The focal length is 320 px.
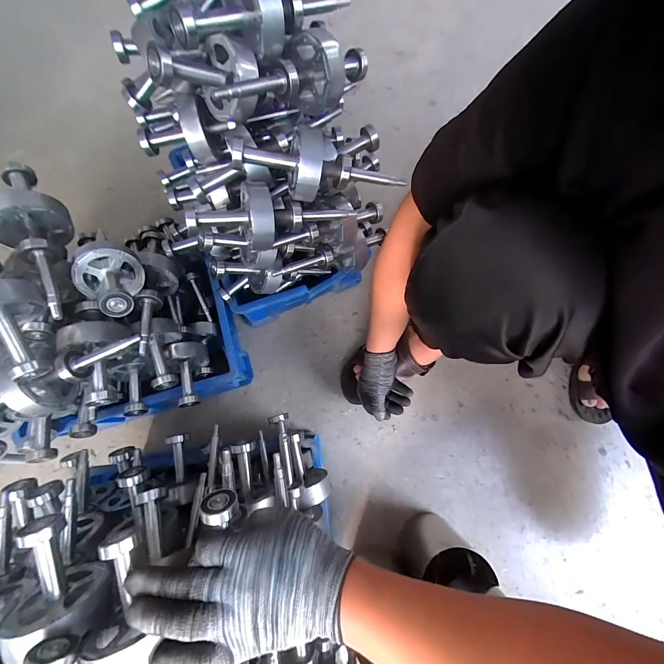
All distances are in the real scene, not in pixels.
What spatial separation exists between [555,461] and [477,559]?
0.311 meters

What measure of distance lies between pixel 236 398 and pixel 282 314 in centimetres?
21.6

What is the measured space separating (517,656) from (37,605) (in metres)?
0.395

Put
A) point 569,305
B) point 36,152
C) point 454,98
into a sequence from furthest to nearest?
point 454,98 → point 36,152 → point 569,305

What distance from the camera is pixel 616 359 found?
220mm

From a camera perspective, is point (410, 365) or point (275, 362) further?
point (275, 362)

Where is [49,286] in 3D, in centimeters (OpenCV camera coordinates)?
(-32.6, -5.2, 36.4)

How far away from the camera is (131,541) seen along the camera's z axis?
0.278 metres

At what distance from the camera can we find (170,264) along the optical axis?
0.487 m

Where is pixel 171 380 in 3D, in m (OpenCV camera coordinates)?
(-0.238, 0.072, 0.469)

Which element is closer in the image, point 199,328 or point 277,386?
point 199,328

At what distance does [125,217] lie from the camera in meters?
0.838

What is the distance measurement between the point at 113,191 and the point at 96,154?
0.483 feet

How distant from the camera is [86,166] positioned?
0.833m

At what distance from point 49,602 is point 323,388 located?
1.651ft

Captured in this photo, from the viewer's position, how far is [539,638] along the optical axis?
8.19 inches

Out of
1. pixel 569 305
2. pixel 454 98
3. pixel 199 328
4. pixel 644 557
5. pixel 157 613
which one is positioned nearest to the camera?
pixel 569 305

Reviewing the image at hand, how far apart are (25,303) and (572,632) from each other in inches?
21.75

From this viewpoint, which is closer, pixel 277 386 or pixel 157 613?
pixel 157 613

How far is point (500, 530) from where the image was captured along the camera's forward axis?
652mm

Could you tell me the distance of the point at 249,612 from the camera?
258 millimetres

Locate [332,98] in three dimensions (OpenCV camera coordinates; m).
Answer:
(0.001, -0.291, 0.394)

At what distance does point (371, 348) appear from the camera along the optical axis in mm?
572
